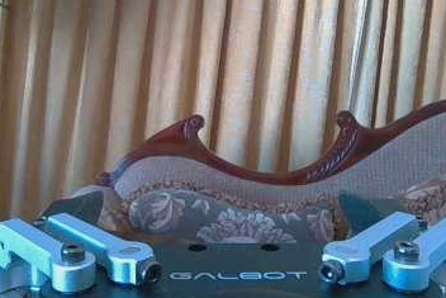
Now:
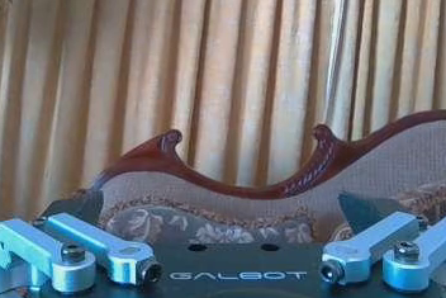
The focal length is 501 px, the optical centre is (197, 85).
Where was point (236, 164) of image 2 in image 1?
[258, 149]
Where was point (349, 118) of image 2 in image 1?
[372, 105]
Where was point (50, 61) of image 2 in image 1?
[74, 47]
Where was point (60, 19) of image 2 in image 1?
[84, 5]
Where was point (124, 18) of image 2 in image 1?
[147, 4]
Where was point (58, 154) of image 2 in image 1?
[82, 138]
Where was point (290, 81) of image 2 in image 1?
[313, 68]
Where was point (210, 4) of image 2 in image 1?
out of view
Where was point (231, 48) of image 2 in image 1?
[253, 35]
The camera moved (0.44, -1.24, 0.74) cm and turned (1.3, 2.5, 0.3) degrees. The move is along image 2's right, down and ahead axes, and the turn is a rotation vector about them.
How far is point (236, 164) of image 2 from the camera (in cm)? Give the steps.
Match in image 1: (258, 149)
Lens distortion: small
With the camera's turn undone = (258, 149) rotated by (-1.3, -2.5, -0.3) degrees = (236, 160)
Parallax in y = 160 - 164 = -4 px, too small to triangulate
Depth by eye ~ 241.3 cm
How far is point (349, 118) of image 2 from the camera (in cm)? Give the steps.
Match in image 1: (372, 105)
Lens distortion: small
With the camera's turn undone = (372, 105) rotated by (-1.3, -2.5, -0.3) degrees = (348, 115)
Parallax in y = 115 - 118 = -3 px, too small to triangulate
Depth by eye ~ 241.2 cm
